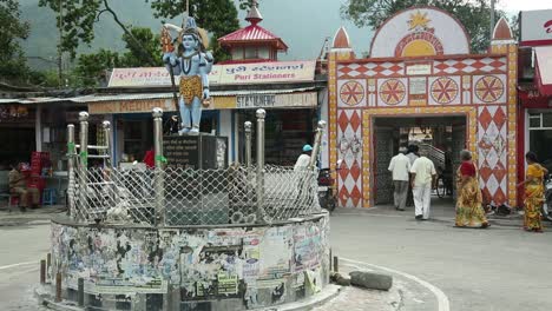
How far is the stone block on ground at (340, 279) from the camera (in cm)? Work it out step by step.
Edges: (330, 276), (350, 281)
True span ≈ 25.7 cm
Apparent span = √((350 - 330)² + (281 - 276)²) = 21 px
Focal length ≈ 600 px
Distance = focal length · true span / apparent span = 600 · 25.7 / 21 = 734.3 cm
